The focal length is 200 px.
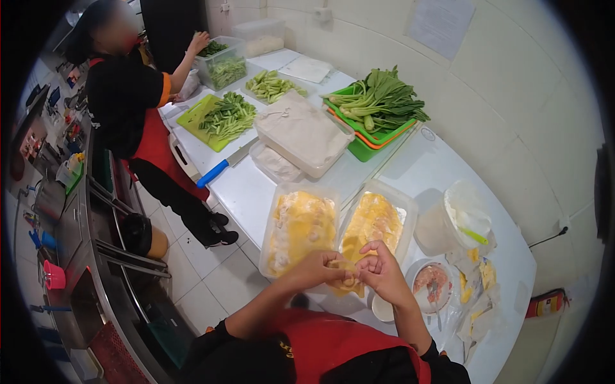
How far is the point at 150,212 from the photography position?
4.672 feet

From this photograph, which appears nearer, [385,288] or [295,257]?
[385,288]

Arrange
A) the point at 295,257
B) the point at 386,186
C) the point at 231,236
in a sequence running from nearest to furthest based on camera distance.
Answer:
the point at 295,257 → the point at 386,186 → the point at 231,236

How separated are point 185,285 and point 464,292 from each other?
165.5cm

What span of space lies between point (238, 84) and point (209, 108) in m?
0.21

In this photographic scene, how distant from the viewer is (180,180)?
66.0cm

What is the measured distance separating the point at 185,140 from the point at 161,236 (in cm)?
105.3

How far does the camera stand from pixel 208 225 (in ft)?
4.14

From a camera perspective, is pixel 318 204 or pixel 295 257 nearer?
pixel 295 257

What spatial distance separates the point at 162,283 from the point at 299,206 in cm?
152.9

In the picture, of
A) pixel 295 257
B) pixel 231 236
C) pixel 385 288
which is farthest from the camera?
pixel 231 236

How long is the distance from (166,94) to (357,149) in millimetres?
634

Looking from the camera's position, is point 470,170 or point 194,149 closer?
point 194,149

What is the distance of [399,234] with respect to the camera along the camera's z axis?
1.688 ft

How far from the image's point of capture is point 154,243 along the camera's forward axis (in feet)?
3.61

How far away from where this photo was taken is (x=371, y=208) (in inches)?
20.90

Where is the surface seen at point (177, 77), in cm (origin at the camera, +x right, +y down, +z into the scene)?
(-45.3, -39.9, 47.8)

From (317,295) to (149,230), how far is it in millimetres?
1309

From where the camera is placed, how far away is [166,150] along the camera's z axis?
0.58 m

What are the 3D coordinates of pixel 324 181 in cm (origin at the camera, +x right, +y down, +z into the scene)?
(4.3, -3.6, 57.5)

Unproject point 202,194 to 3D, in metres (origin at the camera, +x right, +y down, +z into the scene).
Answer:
(-0.526, 0.003, 0.867)

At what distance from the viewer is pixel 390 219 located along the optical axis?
1.666 ft

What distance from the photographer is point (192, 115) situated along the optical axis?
67.4 cm
